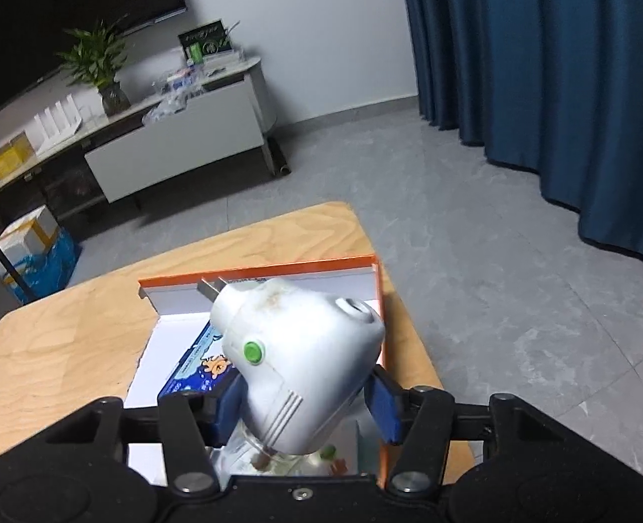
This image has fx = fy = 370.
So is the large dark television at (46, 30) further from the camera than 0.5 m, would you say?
Yes
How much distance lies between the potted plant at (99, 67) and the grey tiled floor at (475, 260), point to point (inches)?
~54.8 in
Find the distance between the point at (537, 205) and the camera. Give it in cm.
~98.1 cm
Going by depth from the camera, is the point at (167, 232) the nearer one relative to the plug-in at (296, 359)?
No
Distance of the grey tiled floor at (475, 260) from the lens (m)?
~0.873 m
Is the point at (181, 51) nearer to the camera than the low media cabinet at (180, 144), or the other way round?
The low media cabinet at (180, 144)
